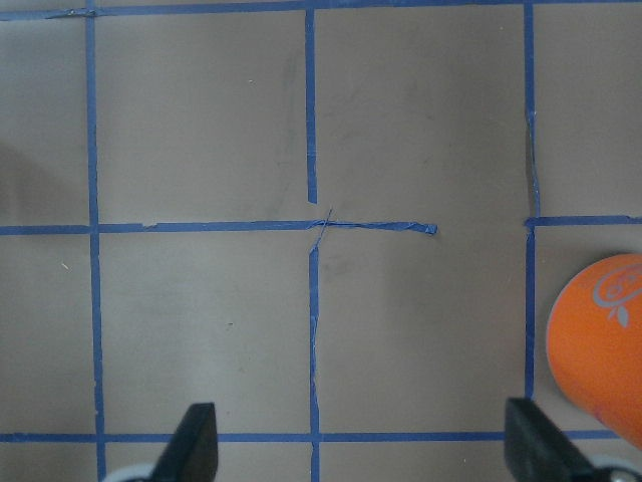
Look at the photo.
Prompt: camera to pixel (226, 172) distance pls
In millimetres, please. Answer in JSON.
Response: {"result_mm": 514}

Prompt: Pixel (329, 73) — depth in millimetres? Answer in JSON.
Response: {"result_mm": 507}

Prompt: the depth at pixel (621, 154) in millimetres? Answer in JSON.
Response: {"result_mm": 501}

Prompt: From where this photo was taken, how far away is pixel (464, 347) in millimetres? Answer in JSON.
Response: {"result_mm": 514}

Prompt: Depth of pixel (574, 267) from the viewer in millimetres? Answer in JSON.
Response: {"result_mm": 507}

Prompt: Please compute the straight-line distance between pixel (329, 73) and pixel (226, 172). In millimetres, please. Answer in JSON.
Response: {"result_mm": 156}

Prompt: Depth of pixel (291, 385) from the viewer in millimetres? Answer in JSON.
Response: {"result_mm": 521}

